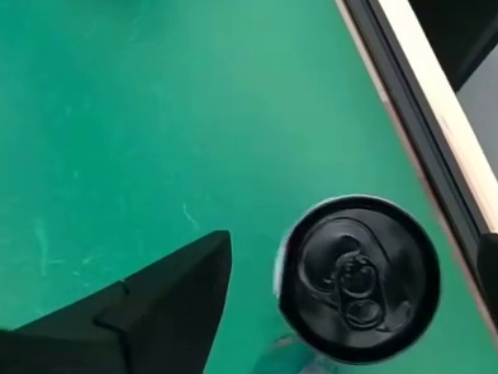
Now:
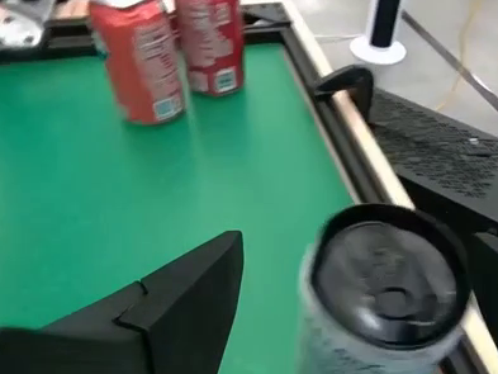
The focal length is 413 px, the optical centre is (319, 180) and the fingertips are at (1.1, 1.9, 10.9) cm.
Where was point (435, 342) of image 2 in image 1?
[397, 353]
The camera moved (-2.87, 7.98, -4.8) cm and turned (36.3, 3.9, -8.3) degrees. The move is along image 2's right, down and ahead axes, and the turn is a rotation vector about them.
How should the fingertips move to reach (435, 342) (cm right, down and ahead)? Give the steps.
Match in image 1: (397, 353)
Lens distortion: small
Without the rotation = (397, 353) rotated by (-36.3, -3.9, 8.3) degrees = (342, 880)
Parallax in y = 880 - 342 = 538 px
Pixels from centre = 880 - 180 = 700 px
Depth = (focal length * move down - pixels from centre * move ahead) / parallax = (413 * 7.98 - 700 * (-4.8)) / 538 = (3295.74 - (-3360)) / 538 = 6655.74 / 538 = 12.4 cm
Right of the camera = (x - centre x) * depth / focal length = (435 - 319) * 12.4 / 413 = 3.5 cm
Down from the camera = (y - centre y) * depth / focal length = (342 - 180) * 12.4 / 413 = 4.9 cm
From the fingertips = (right, down, depth) - fingertips = (3.5, 4.9, 12.4) - (1.1, 1.9, 10.9) = (2.4, 3.0, 1.5) cm
Between the fingers? no
